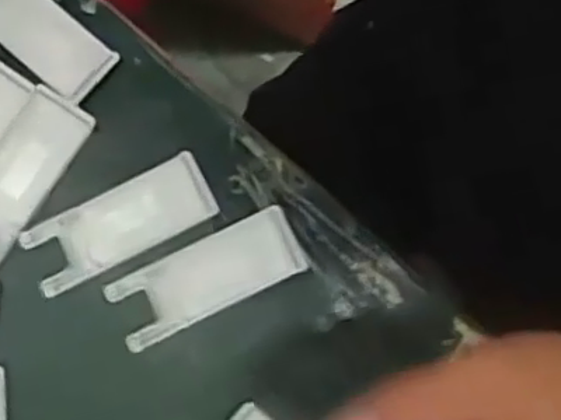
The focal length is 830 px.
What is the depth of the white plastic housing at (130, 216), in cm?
46.1
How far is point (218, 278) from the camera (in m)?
0.451
